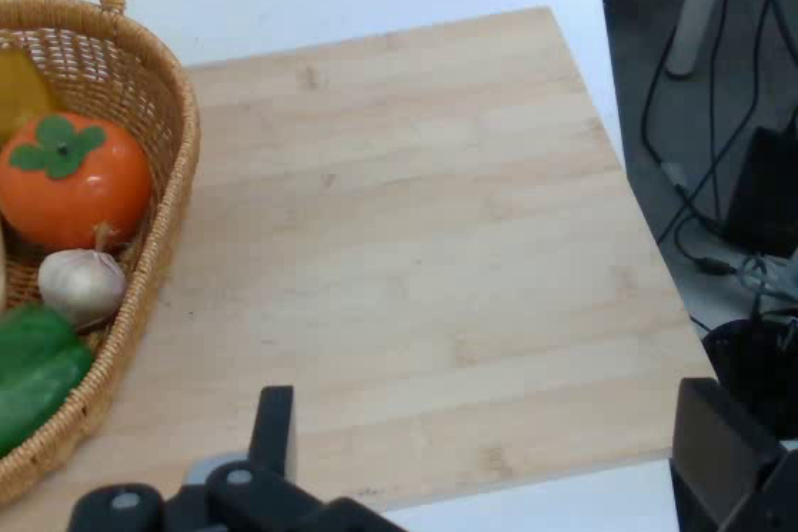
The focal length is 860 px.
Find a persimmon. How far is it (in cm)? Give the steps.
Pixel: (70, 183)
Edges: (67, 113), (79, 248)
Span in pixels = sqrt((79 - 67)^2 + (248 - 113)^2) = 136 px
True span ≈ 8.4 cm
Distance from the camera = focal length * true span / span in pixels = 860 * 8.4 / 136 = 53.1 cm
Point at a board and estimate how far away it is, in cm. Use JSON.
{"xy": [413, 253], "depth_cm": 54.7}
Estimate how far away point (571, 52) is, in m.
0.648
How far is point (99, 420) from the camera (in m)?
0.469
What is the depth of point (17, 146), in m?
0.511
